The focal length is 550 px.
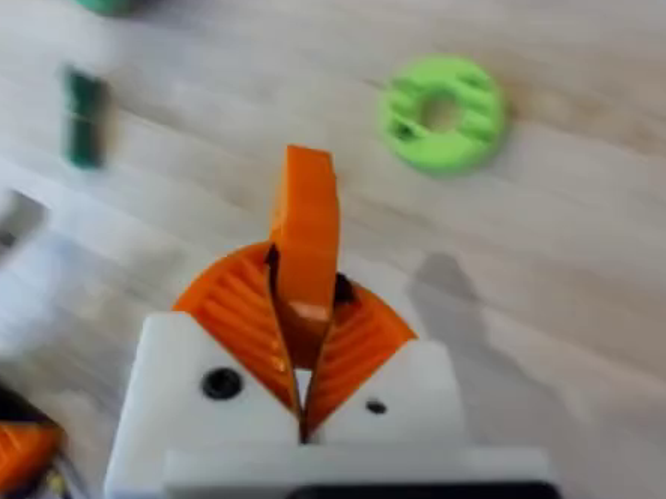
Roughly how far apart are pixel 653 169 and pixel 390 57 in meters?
0.212

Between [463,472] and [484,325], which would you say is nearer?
[463,472]

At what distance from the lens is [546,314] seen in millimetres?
381

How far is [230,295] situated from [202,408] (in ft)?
0.142

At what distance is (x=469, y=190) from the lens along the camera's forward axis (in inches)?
16.43

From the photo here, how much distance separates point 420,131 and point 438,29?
100mm

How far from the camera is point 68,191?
530 millimetres

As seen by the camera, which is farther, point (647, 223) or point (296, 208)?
point (647, 223)

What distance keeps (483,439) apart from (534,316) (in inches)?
3.51

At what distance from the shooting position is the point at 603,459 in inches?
13.78

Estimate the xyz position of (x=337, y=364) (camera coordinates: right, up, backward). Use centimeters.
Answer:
(0.1, -3.4, -16.1)

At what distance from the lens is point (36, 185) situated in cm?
54.5

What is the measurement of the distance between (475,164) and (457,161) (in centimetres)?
1.9

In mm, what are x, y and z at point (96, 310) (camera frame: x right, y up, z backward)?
(-216, -56, -491)

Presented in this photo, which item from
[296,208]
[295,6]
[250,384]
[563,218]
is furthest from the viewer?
[295,6]

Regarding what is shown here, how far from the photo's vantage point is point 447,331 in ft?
1.303

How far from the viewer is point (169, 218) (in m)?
0.489

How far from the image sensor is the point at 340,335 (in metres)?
0.169

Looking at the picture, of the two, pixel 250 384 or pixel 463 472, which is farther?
pixel 250 384

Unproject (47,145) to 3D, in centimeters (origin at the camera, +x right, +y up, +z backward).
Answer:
(-29.7, 10.9, -55.1)

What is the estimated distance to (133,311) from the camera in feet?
1.573

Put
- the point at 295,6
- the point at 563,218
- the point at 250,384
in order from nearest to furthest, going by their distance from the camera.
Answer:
the point at 250,384 → the point at 563,218 → the point at 295,6

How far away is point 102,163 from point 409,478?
498 millimetres
